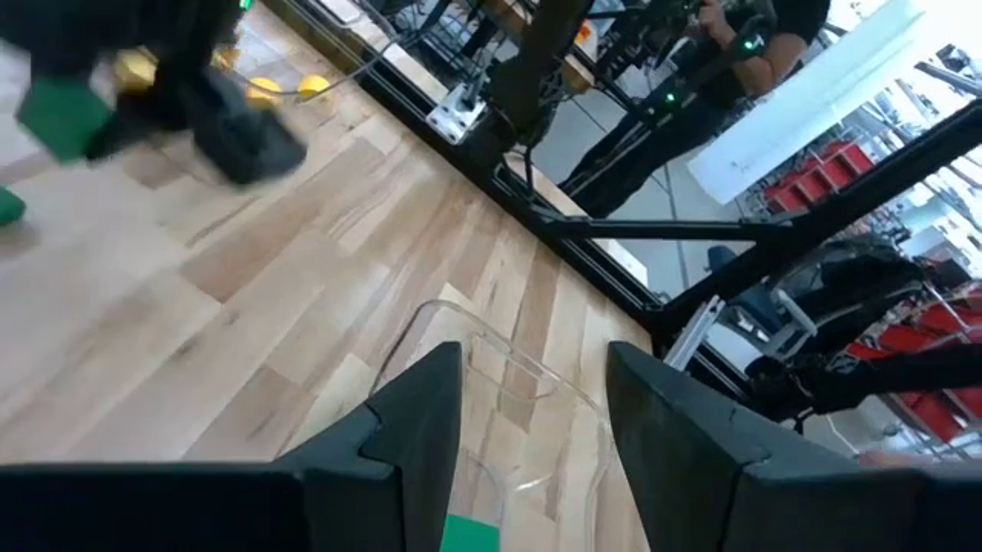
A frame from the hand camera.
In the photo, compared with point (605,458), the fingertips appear higher.
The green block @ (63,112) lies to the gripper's left.
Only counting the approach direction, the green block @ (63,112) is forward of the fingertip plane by 0.161 metres.
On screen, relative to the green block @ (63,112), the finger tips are lower.
